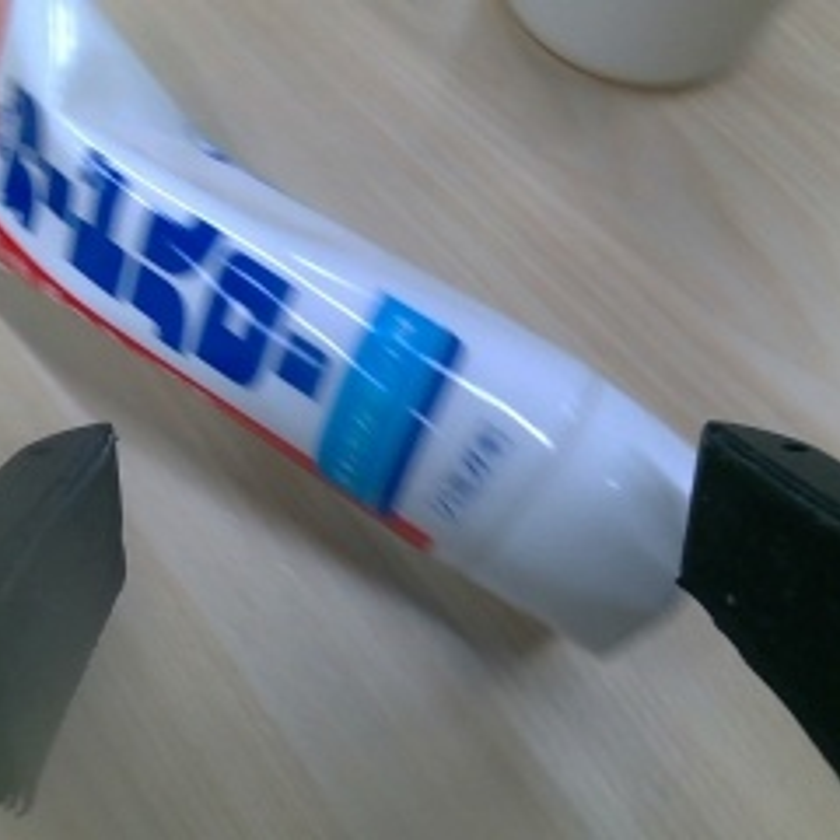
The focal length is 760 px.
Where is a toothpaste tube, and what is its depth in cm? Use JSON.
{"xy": [477, 439], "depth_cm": 10.6}
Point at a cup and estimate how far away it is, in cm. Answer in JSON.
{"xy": [642, 43], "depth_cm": 16.9}
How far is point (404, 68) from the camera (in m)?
0.181
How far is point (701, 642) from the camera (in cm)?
13.8
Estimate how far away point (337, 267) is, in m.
0.112
